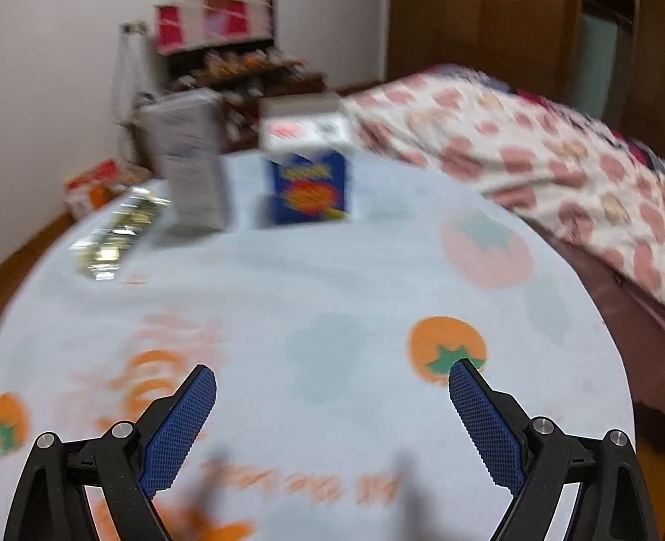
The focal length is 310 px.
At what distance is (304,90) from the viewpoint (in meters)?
2.079

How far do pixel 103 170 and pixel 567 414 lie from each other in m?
1.993

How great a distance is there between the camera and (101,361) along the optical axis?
0.568ft

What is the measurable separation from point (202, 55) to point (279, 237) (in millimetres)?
2014

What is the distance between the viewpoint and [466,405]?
0.093m

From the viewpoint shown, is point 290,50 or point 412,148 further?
point 290,50

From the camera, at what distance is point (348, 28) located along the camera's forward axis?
2.640 m

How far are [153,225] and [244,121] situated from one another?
1.836 meters

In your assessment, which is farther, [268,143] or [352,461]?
[268,143]

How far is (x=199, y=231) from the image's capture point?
27.8 centimetres

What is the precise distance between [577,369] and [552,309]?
56mm

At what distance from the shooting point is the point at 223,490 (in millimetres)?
124

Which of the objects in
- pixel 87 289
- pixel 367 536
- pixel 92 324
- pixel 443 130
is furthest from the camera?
pixel 443 130

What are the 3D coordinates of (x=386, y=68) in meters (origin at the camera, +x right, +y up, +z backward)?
(0.737, 2.727, -3.475)

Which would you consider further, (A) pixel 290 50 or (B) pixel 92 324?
(A) pixel 290 50

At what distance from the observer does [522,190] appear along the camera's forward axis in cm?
60.3

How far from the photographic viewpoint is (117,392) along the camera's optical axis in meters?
0.159

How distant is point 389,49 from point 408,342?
432.6cm

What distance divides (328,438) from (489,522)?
10.4 cm

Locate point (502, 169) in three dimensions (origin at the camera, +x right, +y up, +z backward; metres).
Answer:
(0.401, 0.240, -0.624)

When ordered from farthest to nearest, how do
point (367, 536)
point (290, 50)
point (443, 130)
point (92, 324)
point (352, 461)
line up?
point (290, 50)
point (443, 130)
point (92, 324)
point (352, 461)
point (367, 536)

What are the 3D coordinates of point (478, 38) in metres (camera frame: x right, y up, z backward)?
(1.469, 2.350, -2.191)

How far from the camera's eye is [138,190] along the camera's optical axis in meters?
0.316
